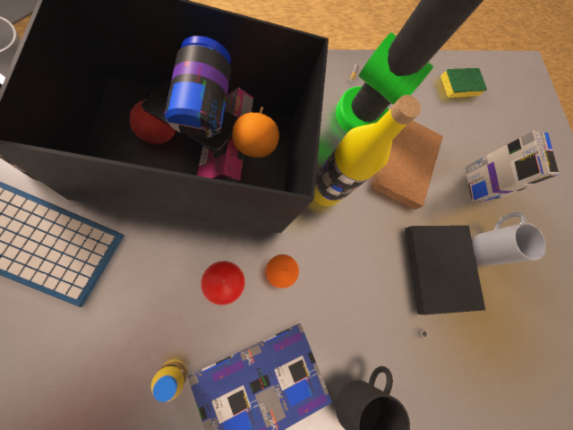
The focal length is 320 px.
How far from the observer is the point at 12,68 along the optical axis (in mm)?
373

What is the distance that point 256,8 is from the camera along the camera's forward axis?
1844mm

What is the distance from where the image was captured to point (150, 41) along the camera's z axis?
52.4 cm

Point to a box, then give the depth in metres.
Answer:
(443, 270), 0.647 metres

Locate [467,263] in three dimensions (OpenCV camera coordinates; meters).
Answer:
(0.376, 0.101, 0.662)

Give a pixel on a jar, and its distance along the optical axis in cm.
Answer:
(199, 88), 44.7 cm

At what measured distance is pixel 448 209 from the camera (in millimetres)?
716

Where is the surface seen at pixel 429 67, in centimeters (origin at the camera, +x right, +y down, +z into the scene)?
(24.3, -25.1, 54.4)

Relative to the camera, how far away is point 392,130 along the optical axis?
0.407 m

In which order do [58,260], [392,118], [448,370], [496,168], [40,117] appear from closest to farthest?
1. [392,118]
2. [40,117]
3. [58,260]
4. [448,370]
5. [496,168]

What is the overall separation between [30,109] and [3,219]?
0.211 metres

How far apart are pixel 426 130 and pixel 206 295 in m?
0.586

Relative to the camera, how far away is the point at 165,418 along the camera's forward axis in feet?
1.655

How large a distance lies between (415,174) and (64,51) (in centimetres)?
65.8

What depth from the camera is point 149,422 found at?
0.499 metres

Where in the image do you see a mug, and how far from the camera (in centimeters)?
(506, 245), 62.1 centimeters

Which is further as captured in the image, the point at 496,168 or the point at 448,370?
the point at 496,168

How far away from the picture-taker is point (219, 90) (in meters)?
0.468

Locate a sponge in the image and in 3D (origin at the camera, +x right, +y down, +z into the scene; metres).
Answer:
(463,82), at (0.435, -0.325, 0.785)

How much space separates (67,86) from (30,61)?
0.090m

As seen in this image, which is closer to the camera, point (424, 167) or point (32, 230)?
point (32, 230)
